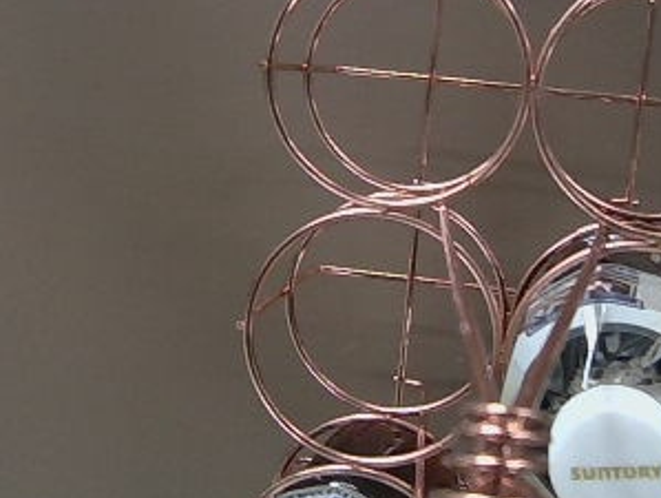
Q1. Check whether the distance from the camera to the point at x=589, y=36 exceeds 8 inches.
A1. Yes

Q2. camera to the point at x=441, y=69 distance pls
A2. Approx. 20.3 inches

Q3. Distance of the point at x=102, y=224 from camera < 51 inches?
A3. Yes

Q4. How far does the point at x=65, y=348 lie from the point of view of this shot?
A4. Approx. 21.9 inches

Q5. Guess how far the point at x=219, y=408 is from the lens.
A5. Approx. 21.5 inches

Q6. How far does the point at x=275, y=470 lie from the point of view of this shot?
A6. Approx. 21.4 inches

